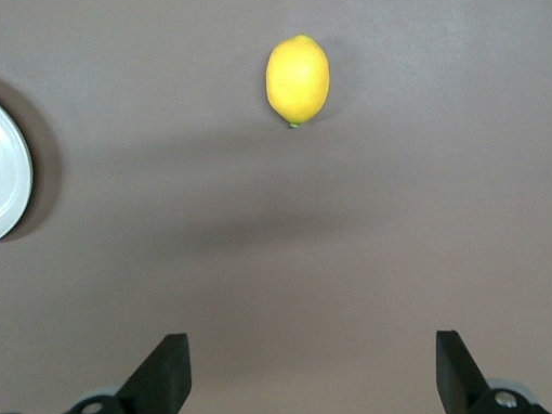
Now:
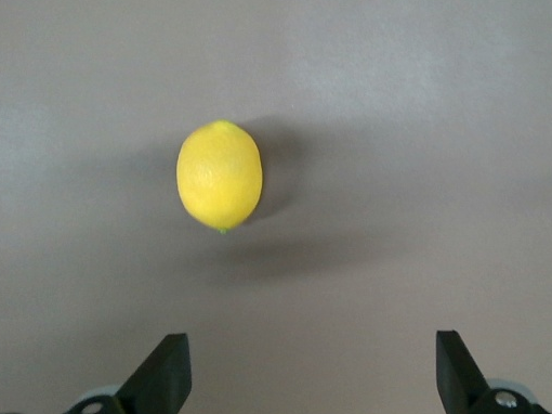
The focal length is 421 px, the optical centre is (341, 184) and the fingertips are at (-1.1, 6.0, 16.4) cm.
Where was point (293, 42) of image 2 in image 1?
out of view
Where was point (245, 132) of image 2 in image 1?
[319, 47]
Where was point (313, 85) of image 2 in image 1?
[368, 13]
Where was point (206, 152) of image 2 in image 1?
[292, 56]
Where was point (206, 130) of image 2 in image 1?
[292, 41]
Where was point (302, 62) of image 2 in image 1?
out of view
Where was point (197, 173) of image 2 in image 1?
[284, 73]
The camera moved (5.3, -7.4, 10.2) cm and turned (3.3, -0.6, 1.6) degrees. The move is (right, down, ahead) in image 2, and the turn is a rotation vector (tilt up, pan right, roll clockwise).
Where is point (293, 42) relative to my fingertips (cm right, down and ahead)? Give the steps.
Match in image 1: out of view, so can't triangulate
Depth by eye ≈ 34.8 cm
Right of the camera = (x - centre x) × depth / focal length = (293 - 341) × 34.8 / 421 = -4.0 cm
Down from the camera = (y - centre y) × depth / focal length = (42 - 184) × 34.8 / 421 = -11.7 cm
From the fingertips = (right, down, depth) - fingertips = (-4.0, -11.7, 34.8) - (-1.1, 6.0, 16.4) = (-2.9, -17.7, 18.4) cm
Between the fingers? no
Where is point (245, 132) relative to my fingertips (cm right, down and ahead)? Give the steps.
Match in image 1: (319, 47)
Lens distortion: small
Without the rotation = (319, 47) rotated by (-3.3, 0.6, -1.6) degrees = (320, 74)
Parallax in x = 320 - 245 = 75 px
Pixels from centre = 320 - 341 = -21 px
Depth = (focal length × move right - pixels from centre × move ahead) / parallax = (421 × 5.3 - (-21) × 10.2) / 75 = (2231.3 - (-214.2)) / 75 = 2445.5 / 75 = 32.6 cm
Right of the camera = (x - centre x) × depth / focal length = (245 - 341) × 32.6 / 421 = -7.4 cm
Down from the camera = (y - centre y) × depth / focal length = (132 - 184) × 32.6 / 421 = -4.0 cm
From the fingertips = (right, down, depth) - fingertips = (-7.4, -4.0, 32.6) - (-1.1, 6.0, 16.4) = (-6.3, -10.0, 16.2) cm
Between the fingers? no
